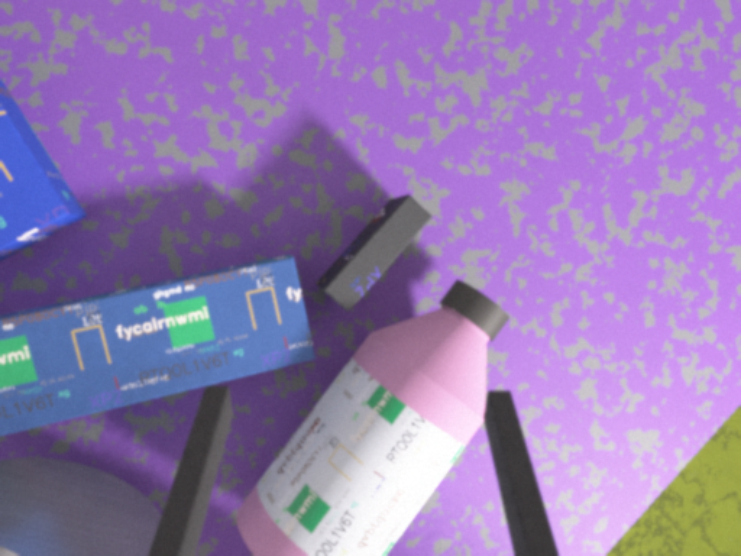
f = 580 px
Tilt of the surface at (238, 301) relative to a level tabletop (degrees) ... 0
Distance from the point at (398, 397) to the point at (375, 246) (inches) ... 2.5
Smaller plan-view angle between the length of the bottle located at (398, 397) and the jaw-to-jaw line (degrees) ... 53
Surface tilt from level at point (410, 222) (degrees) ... 0
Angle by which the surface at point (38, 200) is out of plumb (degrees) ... 90
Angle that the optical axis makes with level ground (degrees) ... 78
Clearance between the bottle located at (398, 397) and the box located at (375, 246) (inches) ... 0.6
